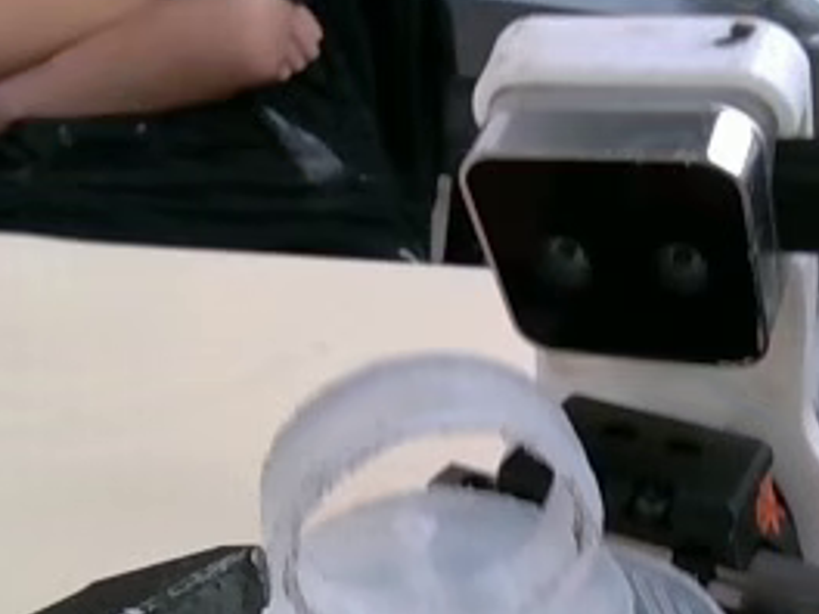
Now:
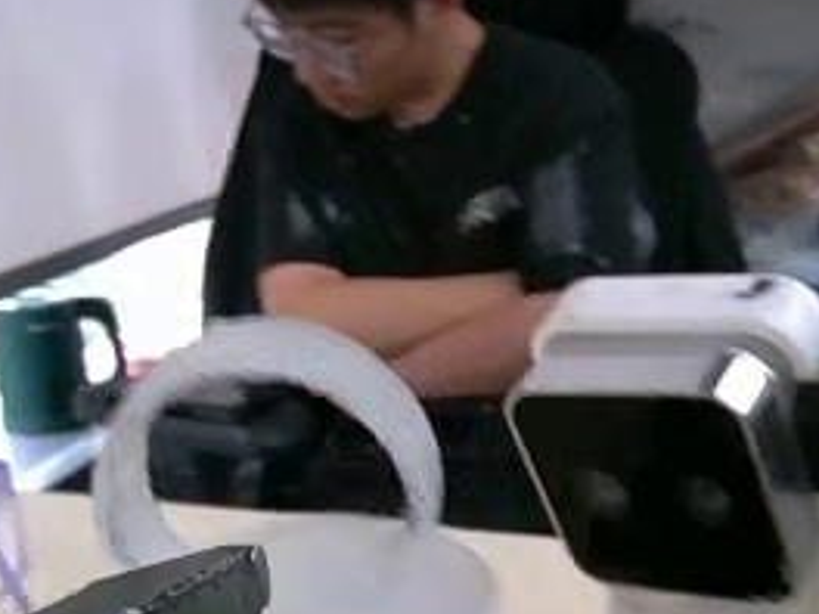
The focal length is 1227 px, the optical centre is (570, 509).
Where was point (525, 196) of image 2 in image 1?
out of view
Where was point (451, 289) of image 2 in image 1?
out of view
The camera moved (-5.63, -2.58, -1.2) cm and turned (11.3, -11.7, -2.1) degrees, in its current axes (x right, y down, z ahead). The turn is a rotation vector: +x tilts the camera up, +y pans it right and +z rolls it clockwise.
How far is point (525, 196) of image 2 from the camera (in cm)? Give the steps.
In image 1: out of view, so can't triangulate
Depth by eye ≈ 109.3 cm
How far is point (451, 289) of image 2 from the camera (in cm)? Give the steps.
In image 1: out of view, so can't triangulate
Depth by eye ≈ 111.6 cm
